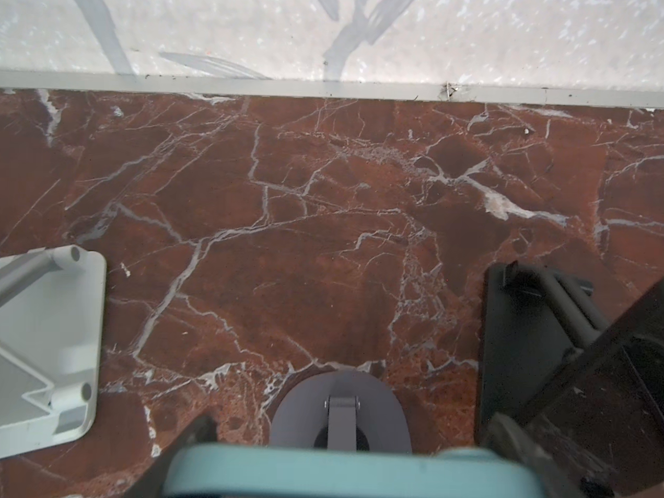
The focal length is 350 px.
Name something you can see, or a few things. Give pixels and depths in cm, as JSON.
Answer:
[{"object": "phone", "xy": [348, 478], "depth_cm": 6.3}]

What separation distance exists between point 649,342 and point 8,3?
46.9 cm

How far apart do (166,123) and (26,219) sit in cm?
12.1

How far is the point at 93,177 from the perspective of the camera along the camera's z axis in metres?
0.285

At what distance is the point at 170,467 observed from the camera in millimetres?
69

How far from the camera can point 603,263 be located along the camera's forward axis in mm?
253

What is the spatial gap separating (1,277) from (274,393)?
163 mm

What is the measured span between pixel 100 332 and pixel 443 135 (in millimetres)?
288

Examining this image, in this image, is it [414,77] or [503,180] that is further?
[414,77]

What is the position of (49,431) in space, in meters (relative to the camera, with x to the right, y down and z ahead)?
(-0.159, 0.096, 0.213)

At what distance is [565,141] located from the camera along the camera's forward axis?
11.59 inches

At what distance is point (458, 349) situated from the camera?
232 mm

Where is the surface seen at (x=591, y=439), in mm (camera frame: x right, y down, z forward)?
(112, 76, 151)

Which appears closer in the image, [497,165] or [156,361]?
[156,361]

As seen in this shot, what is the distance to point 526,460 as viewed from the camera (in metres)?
0.074

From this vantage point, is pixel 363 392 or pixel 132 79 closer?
pixel 363 392

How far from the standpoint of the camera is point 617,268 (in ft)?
0.823

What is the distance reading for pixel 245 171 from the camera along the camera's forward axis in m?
0.286
